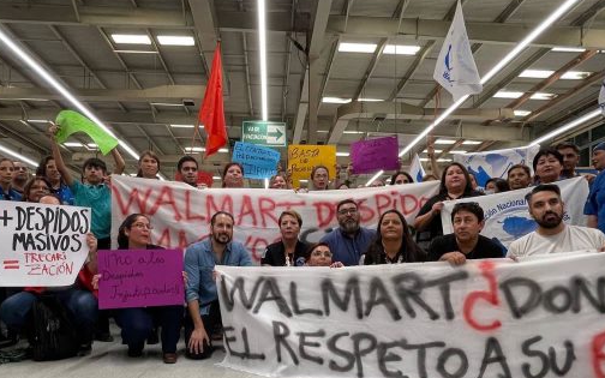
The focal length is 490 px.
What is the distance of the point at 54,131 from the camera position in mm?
4005

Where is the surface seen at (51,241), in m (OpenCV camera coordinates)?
(-1.76, 0.37, 3.32)

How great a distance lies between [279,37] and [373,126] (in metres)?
5.89

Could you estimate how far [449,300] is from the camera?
9.23 feet

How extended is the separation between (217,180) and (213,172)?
2.68m

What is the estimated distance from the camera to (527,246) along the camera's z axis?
3.11 m

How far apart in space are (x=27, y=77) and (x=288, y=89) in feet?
20.4

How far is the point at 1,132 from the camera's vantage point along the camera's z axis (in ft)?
49.6

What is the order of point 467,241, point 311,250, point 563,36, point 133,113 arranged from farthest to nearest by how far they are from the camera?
point 133,113 > point 563,36 > point 311,250 > point 467,241

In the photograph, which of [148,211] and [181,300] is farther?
[148,211]

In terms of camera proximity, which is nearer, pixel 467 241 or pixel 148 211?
pixel 467 241

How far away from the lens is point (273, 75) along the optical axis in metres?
11.3

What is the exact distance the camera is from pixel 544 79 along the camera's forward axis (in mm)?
11582

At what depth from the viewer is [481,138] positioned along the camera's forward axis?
14803mm

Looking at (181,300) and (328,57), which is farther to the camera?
(328,57)

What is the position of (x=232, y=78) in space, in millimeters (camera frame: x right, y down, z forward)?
(-1662, -2598, 11550)

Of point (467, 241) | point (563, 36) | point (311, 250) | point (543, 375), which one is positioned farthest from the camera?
point (563, 36)

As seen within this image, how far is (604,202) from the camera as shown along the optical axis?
3.48m

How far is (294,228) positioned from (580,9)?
7361 millimetres

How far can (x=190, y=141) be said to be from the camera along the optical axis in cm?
1712

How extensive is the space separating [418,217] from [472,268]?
4.46 feet

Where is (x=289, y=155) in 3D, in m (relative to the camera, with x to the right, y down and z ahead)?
(-0.19, -0.49, 7.22)

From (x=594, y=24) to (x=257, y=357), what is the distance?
898cm
